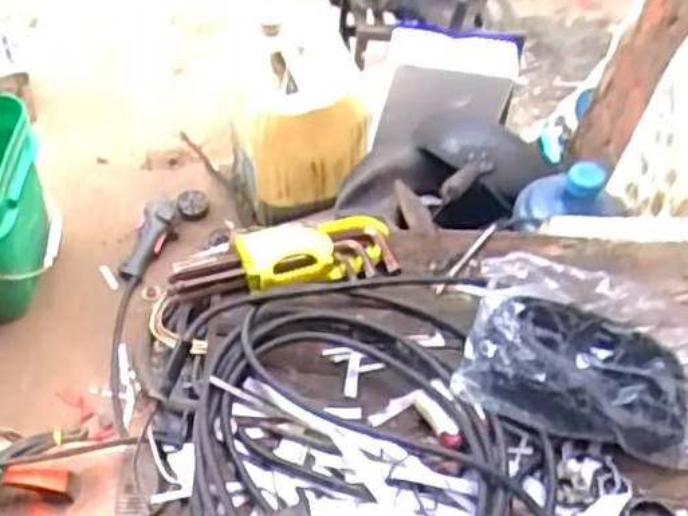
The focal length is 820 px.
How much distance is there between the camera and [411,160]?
1491 millimetres

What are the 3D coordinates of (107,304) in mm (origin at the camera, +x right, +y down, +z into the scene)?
(-464, 92, 1566)

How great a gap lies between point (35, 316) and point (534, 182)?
3.180 ft

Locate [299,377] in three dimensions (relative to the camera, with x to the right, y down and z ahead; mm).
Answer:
(-31, 84, 574)

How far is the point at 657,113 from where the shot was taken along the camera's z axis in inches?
51.18

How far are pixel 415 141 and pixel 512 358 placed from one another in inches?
39.45

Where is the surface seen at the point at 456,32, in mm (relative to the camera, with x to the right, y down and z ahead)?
(205, -421, 1613)

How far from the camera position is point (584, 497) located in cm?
54.1

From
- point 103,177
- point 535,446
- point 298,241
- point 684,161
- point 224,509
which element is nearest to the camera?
point 224,509

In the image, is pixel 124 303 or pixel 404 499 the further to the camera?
pixel 124 303

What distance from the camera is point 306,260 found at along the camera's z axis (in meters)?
0.621

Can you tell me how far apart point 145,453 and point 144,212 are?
71.7 cm

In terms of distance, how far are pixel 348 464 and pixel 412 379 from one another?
2.94 inches

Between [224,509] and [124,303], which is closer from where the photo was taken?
[224,509]

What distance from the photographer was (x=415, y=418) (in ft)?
1.868

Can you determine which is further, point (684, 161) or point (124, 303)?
point (124, 303)

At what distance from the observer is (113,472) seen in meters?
1.065

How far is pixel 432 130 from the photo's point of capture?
4.893 ft

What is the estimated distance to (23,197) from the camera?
1438mm

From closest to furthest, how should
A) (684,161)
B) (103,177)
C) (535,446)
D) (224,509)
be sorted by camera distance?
(224,509)
(535,446)
(684,161)
(103,177)

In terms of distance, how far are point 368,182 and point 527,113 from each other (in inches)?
28.93

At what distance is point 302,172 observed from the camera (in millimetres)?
1487

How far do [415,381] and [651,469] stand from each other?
15.9 centimetres
